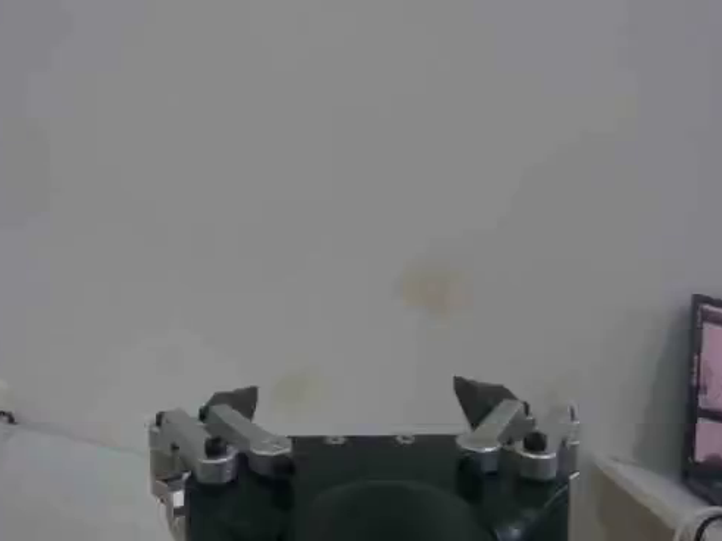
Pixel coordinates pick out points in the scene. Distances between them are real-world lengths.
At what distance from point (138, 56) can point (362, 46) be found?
0.940 ft

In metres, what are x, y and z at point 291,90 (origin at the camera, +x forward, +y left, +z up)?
(0.613, 0.089, 0.230)

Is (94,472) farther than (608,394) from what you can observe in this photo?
No

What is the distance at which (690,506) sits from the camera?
0.545m

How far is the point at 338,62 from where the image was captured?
0.613 meters

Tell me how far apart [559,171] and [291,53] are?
379mm

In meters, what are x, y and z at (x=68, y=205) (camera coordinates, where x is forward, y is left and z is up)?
(0.611, 0.387, 0.086)

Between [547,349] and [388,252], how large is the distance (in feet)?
0.831

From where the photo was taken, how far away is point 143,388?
24.71 inches

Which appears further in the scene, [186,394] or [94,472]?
[186,394]

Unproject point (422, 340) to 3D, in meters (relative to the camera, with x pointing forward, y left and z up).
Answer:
(0.646, -0.081, -0.093)

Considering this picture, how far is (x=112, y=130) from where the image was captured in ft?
1.981

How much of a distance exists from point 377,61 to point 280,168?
0.604 feet

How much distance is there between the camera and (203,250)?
621 mm

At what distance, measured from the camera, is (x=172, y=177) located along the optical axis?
61.2cm

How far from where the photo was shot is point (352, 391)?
645mm

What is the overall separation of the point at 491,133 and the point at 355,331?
0.314 meters

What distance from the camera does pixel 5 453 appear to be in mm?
549

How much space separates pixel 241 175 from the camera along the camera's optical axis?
0.617 meters

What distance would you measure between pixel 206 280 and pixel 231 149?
0.173 m
